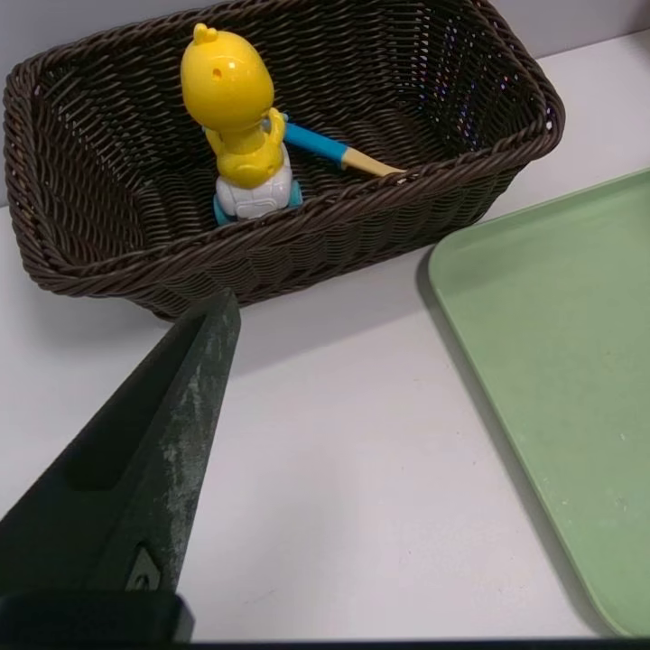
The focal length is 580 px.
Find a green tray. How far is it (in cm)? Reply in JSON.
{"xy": [560, 278], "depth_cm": 38.2}
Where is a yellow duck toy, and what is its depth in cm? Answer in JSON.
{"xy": [227, 84], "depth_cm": 31.8}
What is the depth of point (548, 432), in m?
0.327
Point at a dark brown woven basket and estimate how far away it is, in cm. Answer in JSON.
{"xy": [411, 78], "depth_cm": 45.1}
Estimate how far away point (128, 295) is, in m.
0.294
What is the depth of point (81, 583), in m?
0.061
